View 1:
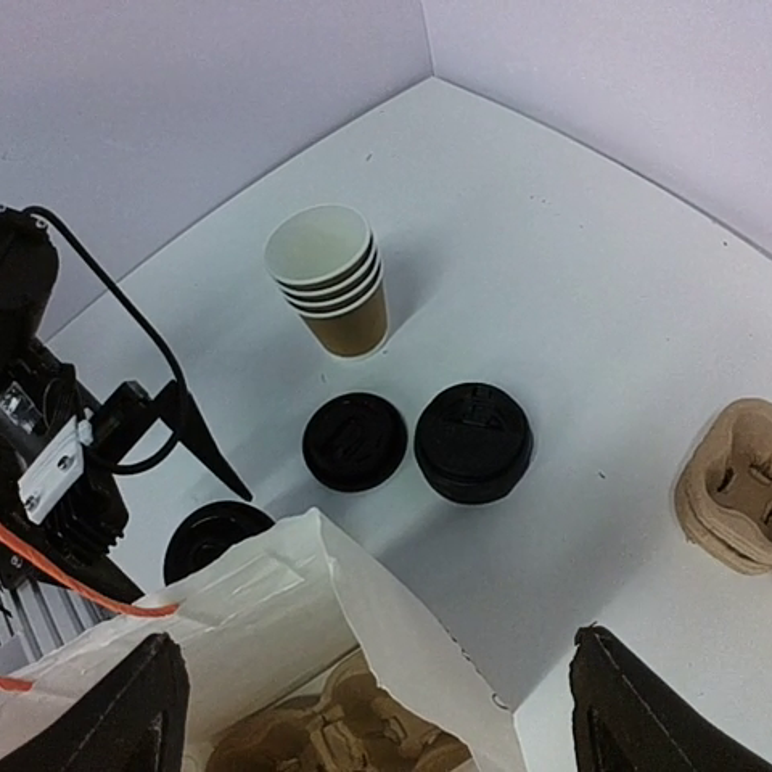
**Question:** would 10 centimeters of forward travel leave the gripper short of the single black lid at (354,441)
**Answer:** yes

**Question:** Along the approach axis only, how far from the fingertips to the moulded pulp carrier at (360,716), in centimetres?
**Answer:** about 13.7 centimeters

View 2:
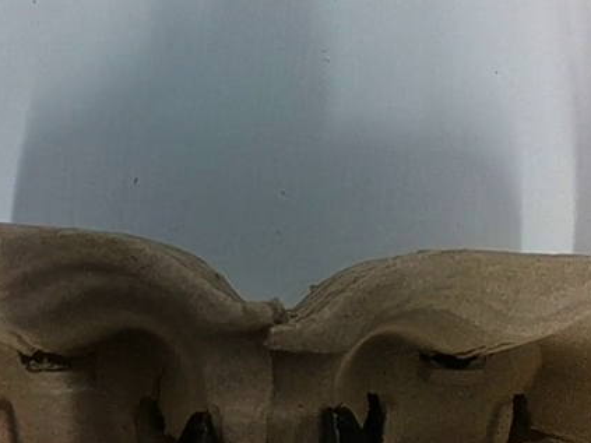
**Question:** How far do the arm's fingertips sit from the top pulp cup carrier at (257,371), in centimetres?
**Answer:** about 2.1 centimeters

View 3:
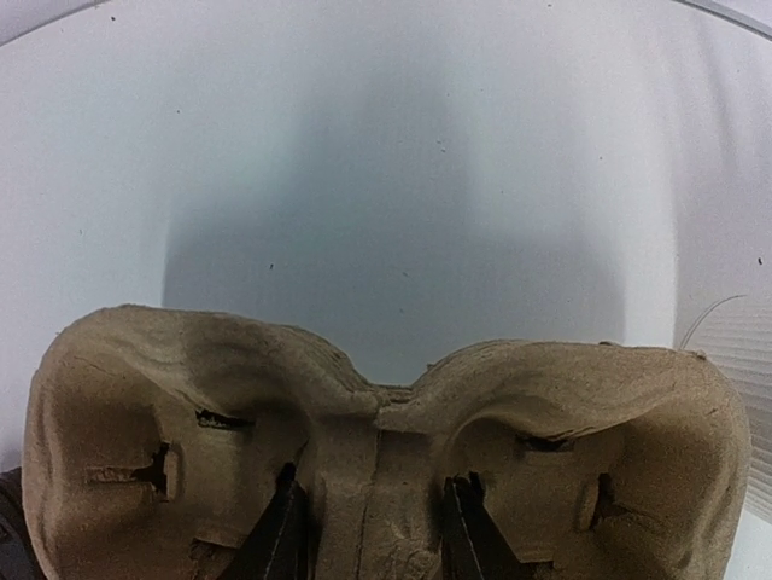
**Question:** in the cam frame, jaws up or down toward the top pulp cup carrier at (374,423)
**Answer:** up

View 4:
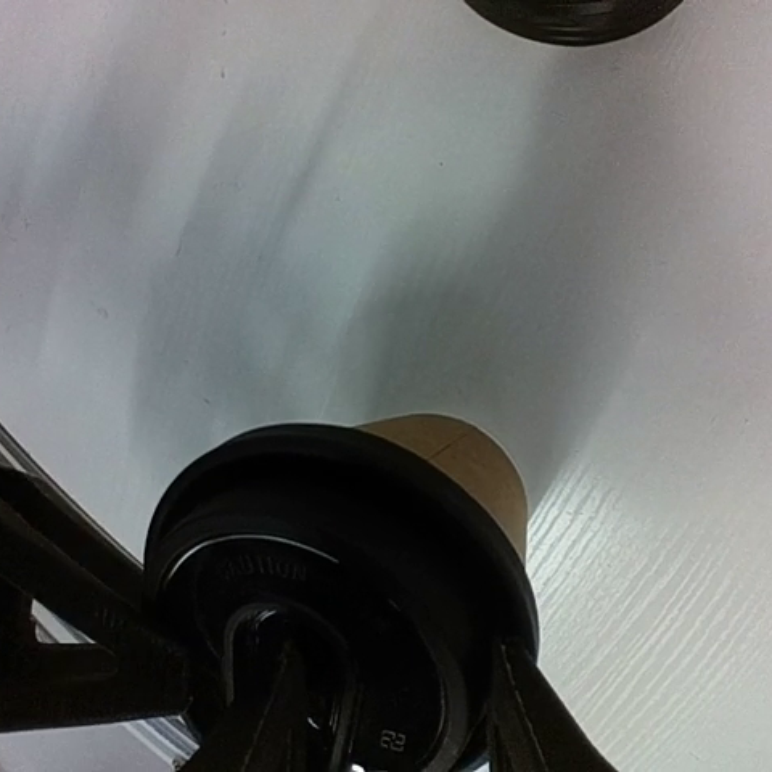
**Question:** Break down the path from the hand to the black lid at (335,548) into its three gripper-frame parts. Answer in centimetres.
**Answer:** 1.0 centimeters left, 2.6 centimeters up and 0.5 centimeters forward

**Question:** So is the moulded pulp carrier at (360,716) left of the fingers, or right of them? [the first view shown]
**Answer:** left

